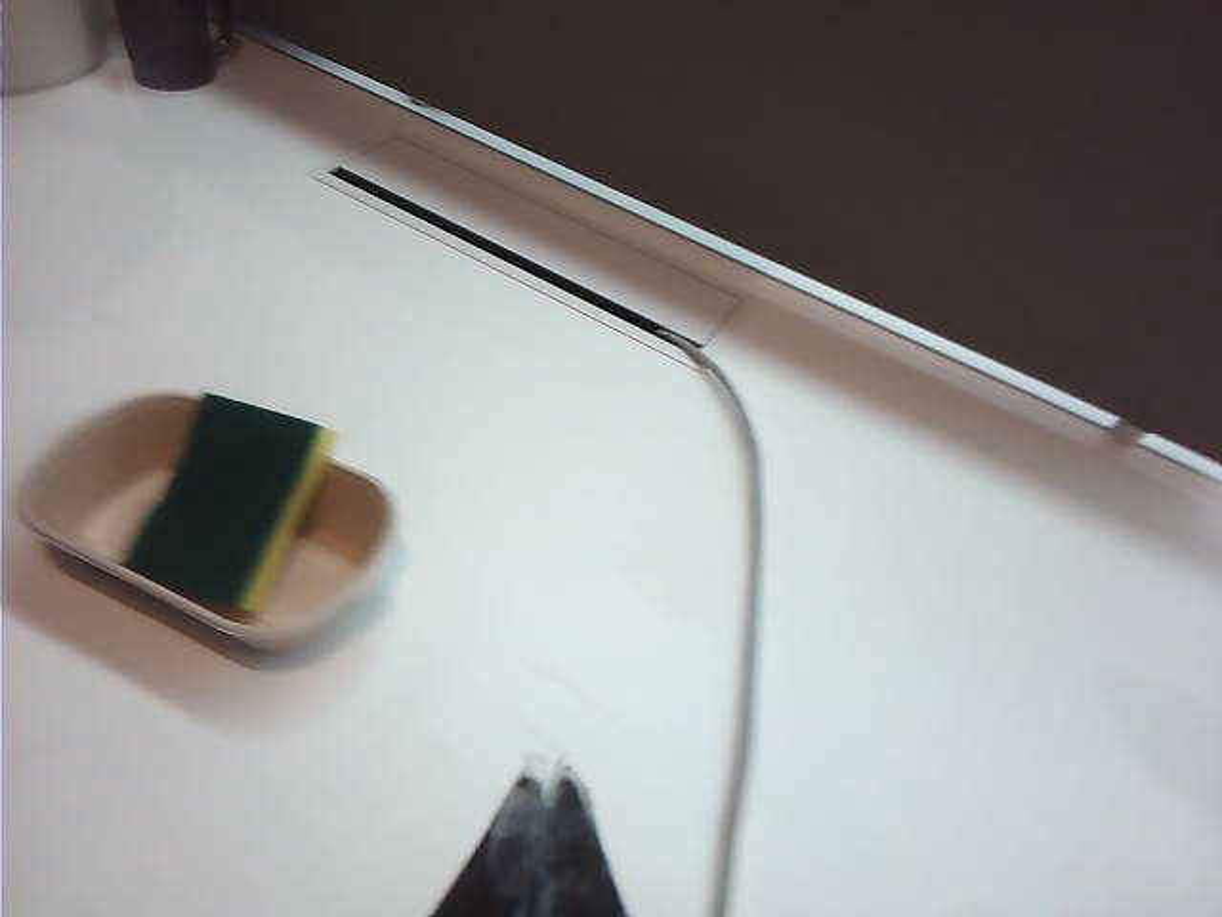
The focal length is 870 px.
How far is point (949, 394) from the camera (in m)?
0.67
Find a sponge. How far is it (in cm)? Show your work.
Position in the image: (214, 539)
Edge pixels: (190, 594), (270, 411)
Apparent size = √((270 - 190)² + (594 - 411)²) = 200 px
Real size ≈ 10.0 cm
Depth = focal length · real size / apparent size = 870 · 10.0 / 200 = 43.5 cm
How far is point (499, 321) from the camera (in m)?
0.66
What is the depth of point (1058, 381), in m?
0.65
